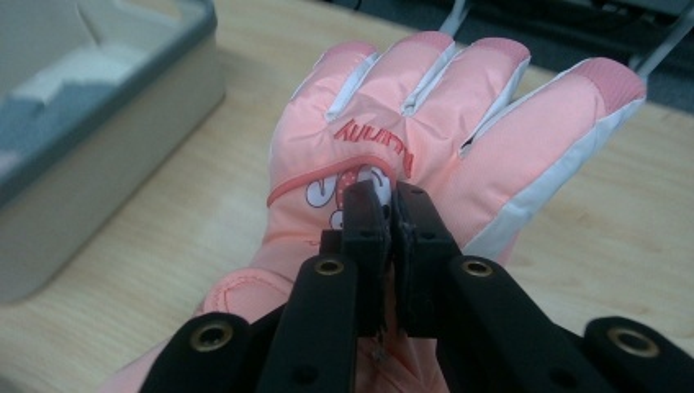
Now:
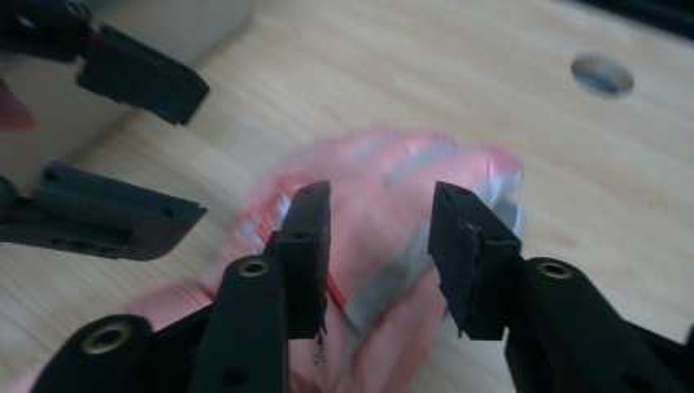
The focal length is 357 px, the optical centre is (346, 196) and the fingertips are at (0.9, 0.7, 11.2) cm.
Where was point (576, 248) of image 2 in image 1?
[532, 266]
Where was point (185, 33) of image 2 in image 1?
[172, 119]
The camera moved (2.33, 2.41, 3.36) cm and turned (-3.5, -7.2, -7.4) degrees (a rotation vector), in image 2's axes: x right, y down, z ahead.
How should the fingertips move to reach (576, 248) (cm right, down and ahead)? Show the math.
Match in image 1: (532, 266)
Lens distortion: small
With the camera's turn undone = (532, 266) rotated by (3.5, 7.2, 7.4) degrees = (580, 276)
Disparity in y = 276 − 248 = 28 px
Pixels from centre = 276 − 196 = 80 px
Depth = (focal length × move down − pixels from centre × move ahead) / disparity = (357 × 2.41 − 80 × 3.36) / 28 = (860.37 − 268.8) / 28 = 591.57 / 28 = 21.1 cm
Right of the camera ≈ 13.8 cm
Down from the camera ≈ 3.1 cm
From the fingertips = (right, down, depth) − fingertips = (13.8, 3.1, 21.1) − (0.9, 0.7, 11.2) = (12.9, 2.4, 9.9) cm
Between the fingers? no
